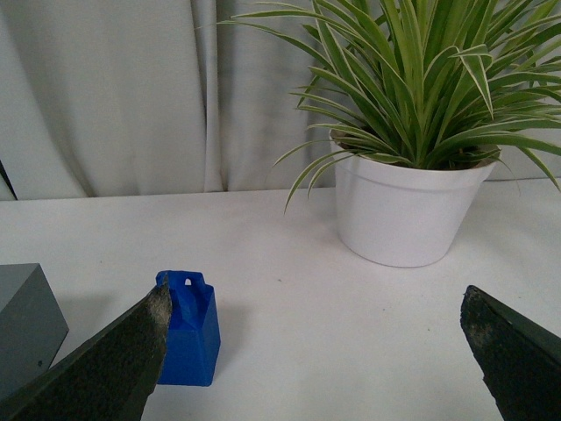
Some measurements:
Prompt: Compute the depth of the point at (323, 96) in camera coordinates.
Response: 0.485 meters

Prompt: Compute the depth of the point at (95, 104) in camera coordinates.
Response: 0.472 meters

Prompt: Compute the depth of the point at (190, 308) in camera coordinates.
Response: 0.247 meters

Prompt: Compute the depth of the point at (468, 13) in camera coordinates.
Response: 0.295 meters

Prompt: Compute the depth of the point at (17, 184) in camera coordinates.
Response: 0.528 meters

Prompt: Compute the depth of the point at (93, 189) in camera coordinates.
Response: 0.556 meters

